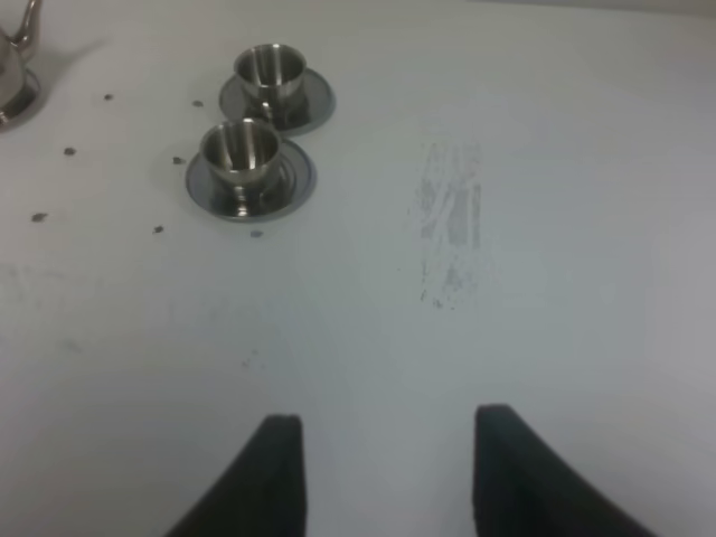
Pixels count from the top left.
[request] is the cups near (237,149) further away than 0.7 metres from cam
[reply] no
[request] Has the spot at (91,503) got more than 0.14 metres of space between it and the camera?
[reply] no
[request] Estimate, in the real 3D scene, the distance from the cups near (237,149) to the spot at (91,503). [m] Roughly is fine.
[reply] ~0.45 metres
